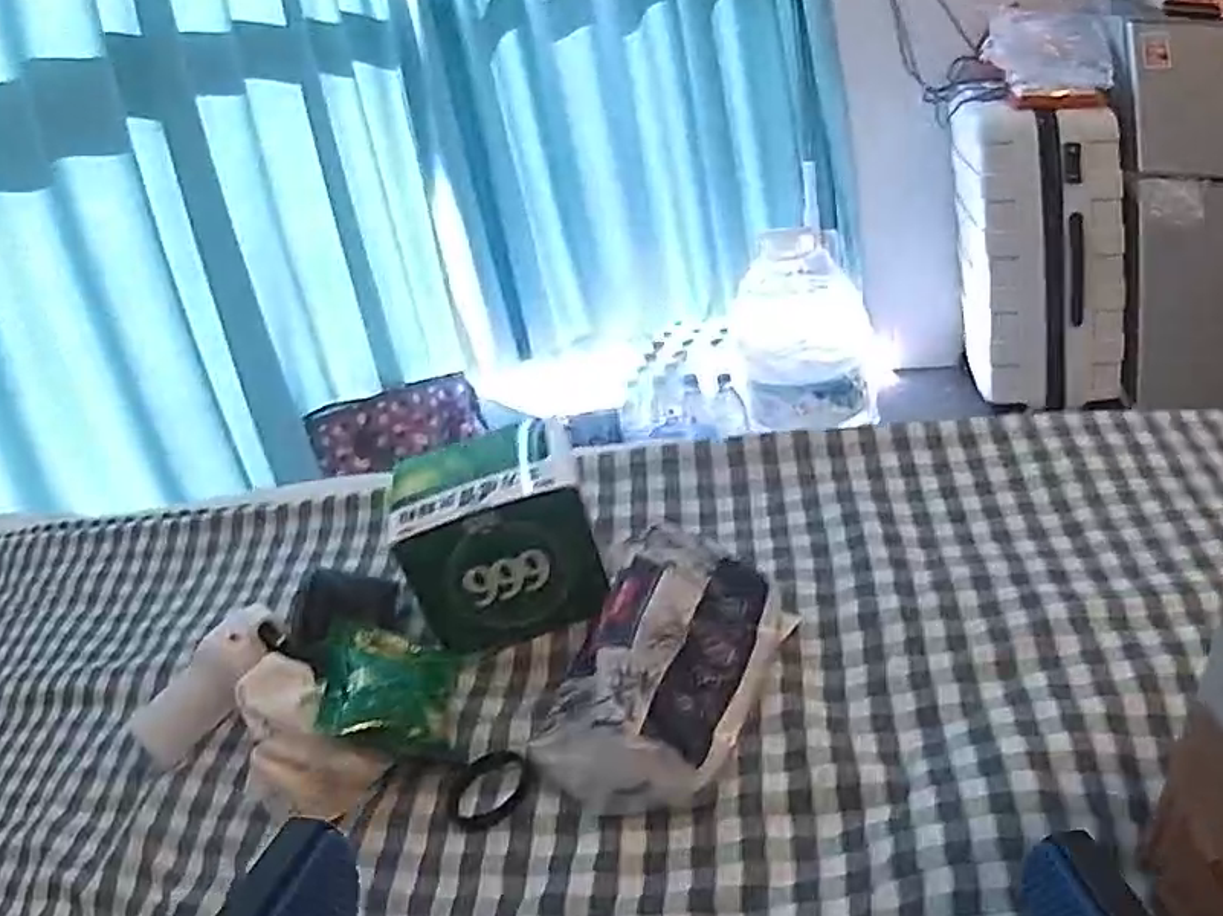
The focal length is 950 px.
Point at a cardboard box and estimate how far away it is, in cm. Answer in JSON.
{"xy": [492, 539], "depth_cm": 40.9}
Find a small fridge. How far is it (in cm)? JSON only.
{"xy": [1213, 98], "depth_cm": 128.4}
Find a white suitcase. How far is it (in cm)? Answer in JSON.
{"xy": [1035, 174], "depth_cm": 141.6}
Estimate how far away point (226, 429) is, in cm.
127.2
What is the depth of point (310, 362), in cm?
161.9
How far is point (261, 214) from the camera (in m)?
1.427
